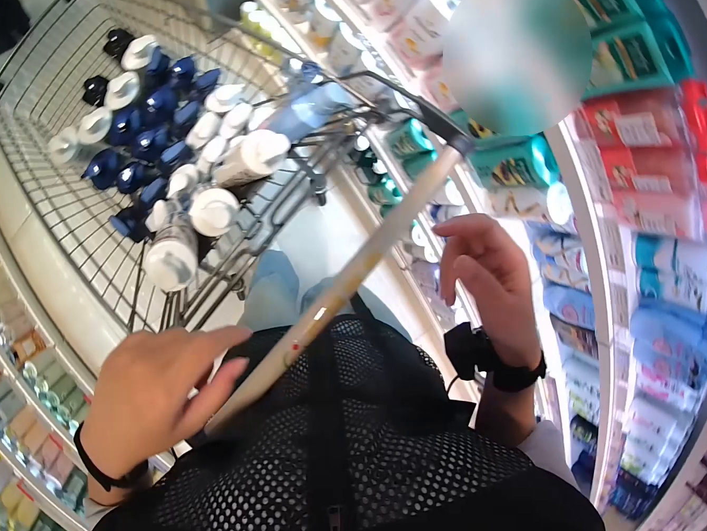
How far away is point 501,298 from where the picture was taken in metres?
0.205

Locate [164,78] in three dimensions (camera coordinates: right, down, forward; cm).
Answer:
(-37.6, -39.7, 50.5)

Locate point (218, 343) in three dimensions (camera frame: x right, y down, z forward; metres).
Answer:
(-0.077, 0.045, 0.170)

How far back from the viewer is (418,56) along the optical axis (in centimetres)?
50.4

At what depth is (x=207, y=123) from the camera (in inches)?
20.74

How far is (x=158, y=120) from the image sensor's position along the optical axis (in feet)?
1.679

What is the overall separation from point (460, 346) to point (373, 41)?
590 millimetres

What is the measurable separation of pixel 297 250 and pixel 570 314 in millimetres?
1182

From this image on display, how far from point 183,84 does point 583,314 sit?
1056 mm

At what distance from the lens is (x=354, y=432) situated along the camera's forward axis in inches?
9.11

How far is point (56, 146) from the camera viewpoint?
1.323 feet

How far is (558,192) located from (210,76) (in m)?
0.679

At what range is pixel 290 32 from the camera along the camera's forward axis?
786mm

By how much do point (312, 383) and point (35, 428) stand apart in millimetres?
1186

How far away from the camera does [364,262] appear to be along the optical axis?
1.123 ft

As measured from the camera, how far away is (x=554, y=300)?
0.734 m

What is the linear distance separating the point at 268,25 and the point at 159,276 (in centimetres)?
92.0

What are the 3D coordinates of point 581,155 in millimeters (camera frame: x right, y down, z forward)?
(320, -151, 345)
